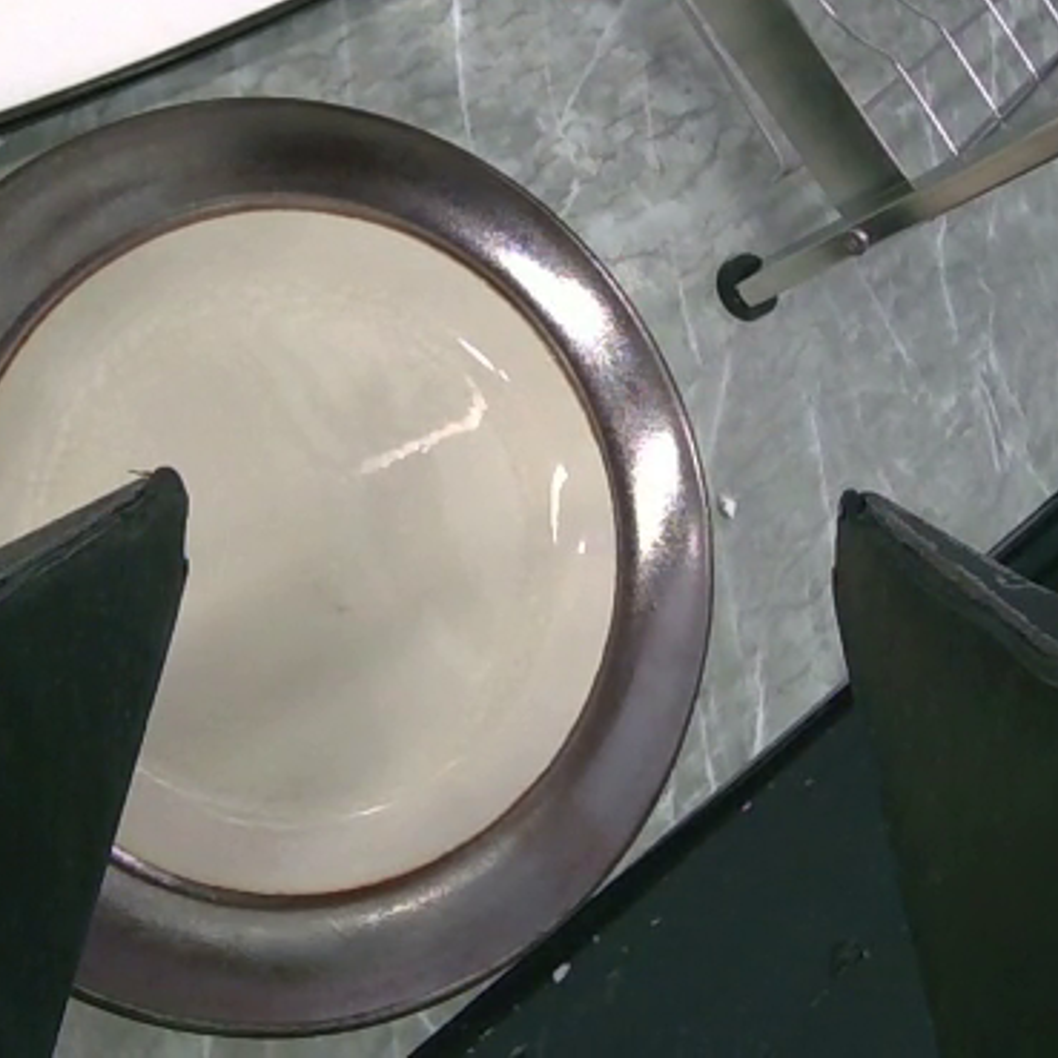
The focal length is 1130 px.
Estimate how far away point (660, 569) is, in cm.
32.3
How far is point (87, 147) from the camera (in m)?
0.262
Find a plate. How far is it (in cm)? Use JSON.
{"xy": [299, 305], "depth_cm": 29.9}
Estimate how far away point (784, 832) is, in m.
0.352
